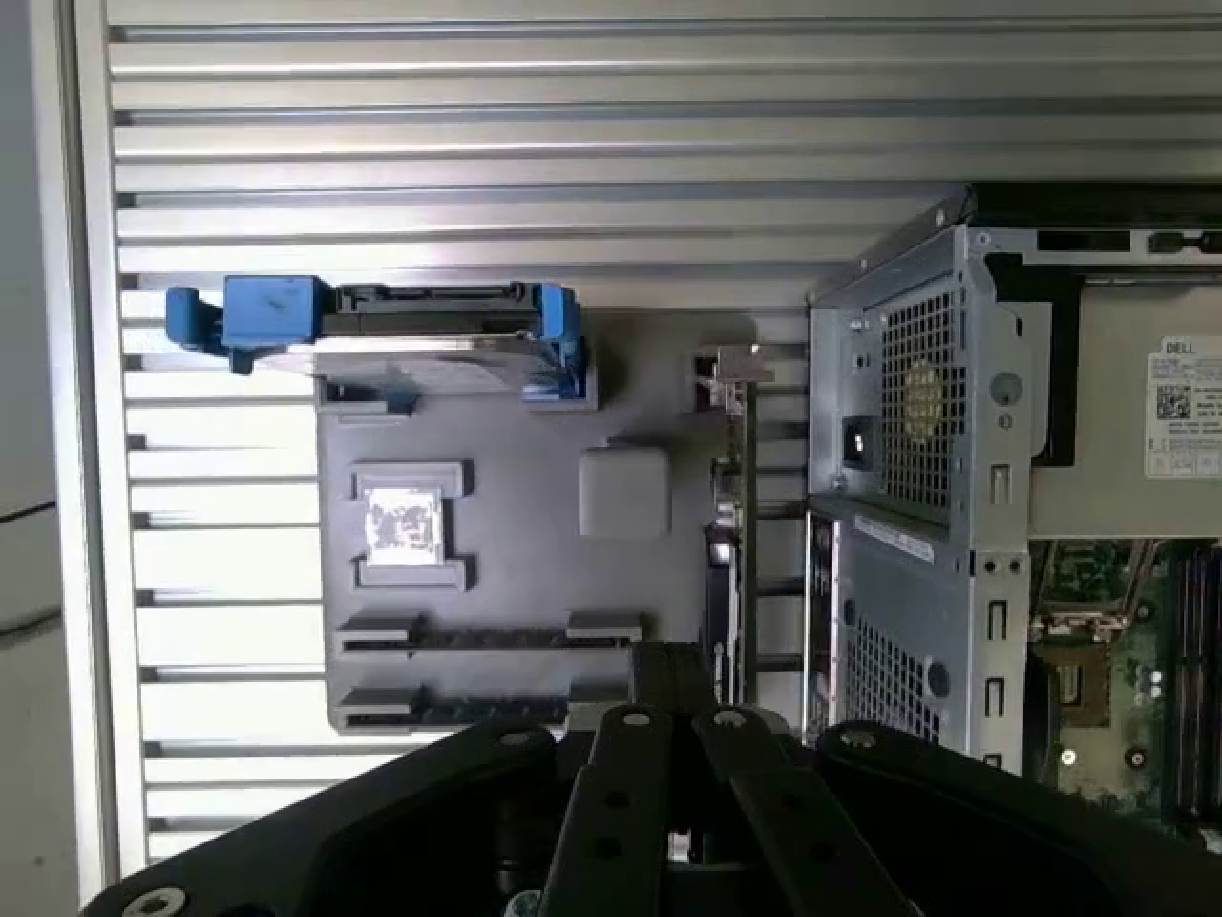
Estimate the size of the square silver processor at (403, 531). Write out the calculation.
Actual size ≈ 3.7 cm
Endpoints: (403, 488), (403, 566)
Size in the image = 566 - 488 = 78 px
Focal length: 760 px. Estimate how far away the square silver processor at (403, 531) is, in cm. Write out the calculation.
Distance from the camera = focal length · actual size / size in the image = 760 · 3.7 / 78 = 36.1 cm
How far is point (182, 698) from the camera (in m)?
0.381
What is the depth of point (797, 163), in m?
0.369
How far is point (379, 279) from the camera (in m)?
0.371
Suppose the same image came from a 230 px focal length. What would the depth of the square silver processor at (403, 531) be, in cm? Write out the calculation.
Distance from the camera = focal length · actual size / size in the image = 230 · 3.7 / 78 = 10.9 cm
